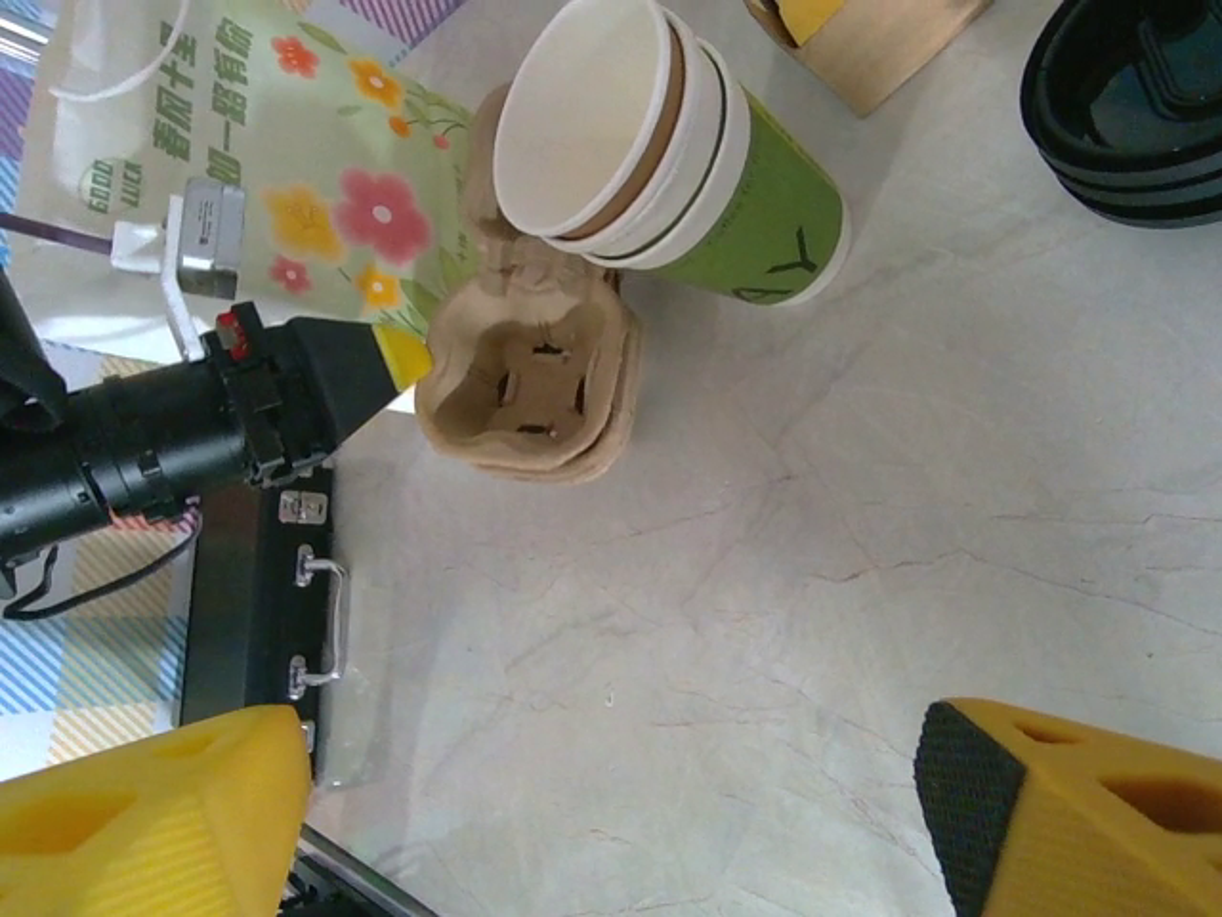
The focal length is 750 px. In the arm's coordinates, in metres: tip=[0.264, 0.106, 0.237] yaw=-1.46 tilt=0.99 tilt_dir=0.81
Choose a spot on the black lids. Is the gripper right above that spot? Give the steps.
Black lids: pixel (1127, 94)
Where the gripper would land: (1085, 673)
Gap right in the picture ≈ 0.045 m
Gap up in the picture ≈ 0.181 m
Picture right, in the arm's axes = (cos(yaw), sin(yaw)) = (cos(-1.46), sin(-1.46)) = (0.111, -0.994)
Picture up, in the arm's axes = (-sin(yaw), cos(yaw)) = (0.994, 0.111)
Move = gap right · picture right + gap up · picture up = 0.045 · (0.111, -0.994) + 0.181 · (0.994, 0.111) = (0.185, -0.025) m
Target = tip + move = (0.264, 0.106) + (0.185, -0.025) = (0.449, 0.081) m
Length of the move = √(0.185² + (-0.025)²) = 0.187 m
Lined up (within 0.02 m)? 0.187 ≥ 0.02, so no
